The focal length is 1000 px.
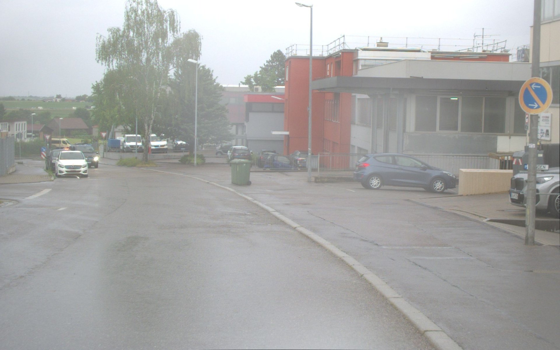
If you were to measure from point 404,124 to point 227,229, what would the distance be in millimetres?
37069

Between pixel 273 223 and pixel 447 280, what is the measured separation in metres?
9.92

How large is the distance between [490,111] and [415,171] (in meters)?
16.1

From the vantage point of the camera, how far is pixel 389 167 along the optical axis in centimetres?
3859

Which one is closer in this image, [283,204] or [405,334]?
[405,334]

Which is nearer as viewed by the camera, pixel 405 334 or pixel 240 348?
pixel 240 348

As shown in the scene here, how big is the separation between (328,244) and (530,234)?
4135 millimetres

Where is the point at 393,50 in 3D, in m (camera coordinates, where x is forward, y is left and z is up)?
(74.66, -8.63, 9.02)

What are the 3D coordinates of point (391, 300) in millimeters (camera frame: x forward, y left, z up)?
(10478, -1188, -1346)

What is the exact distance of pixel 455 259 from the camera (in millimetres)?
14260

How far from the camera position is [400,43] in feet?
245

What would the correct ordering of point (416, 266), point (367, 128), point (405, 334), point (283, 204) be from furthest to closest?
1. point (367, 128)
2. point (283, 204)
3. point (416, 266)
4. point (405, 334)

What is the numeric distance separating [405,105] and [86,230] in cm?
3804

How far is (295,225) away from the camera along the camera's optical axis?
846 inches

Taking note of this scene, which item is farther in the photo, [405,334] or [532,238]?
[532,238]

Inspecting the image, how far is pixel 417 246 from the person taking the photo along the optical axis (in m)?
16.2

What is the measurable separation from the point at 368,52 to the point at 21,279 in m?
61.1

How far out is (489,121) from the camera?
53.4 meters

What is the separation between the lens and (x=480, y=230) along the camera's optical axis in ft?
62.0

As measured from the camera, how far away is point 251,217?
23920 millimetres

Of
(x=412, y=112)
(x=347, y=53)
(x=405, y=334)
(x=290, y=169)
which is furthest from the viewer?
(x=347, y=53)

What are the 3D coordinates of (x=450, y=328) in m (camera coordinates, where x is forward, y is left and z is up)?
(8.62, -1.49, -1.34)

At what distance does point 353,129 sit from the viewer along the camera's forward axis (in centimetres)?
7496
